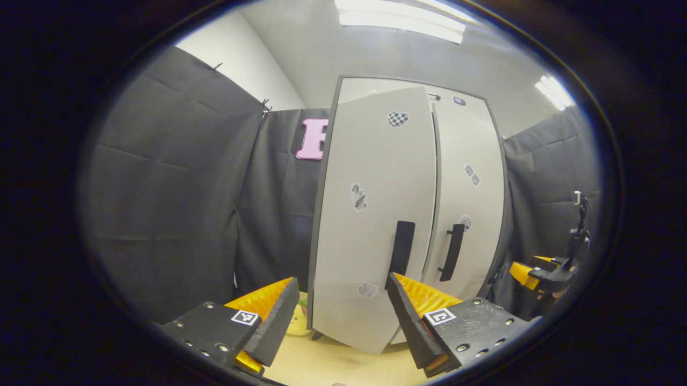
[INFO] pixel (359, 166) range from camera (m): 0.39
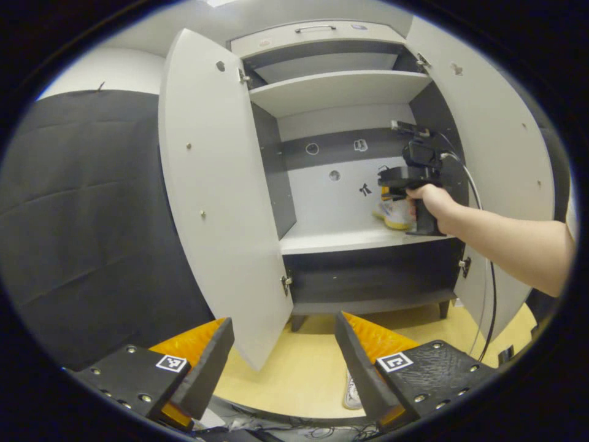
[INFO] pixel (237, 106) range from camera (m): 0.31
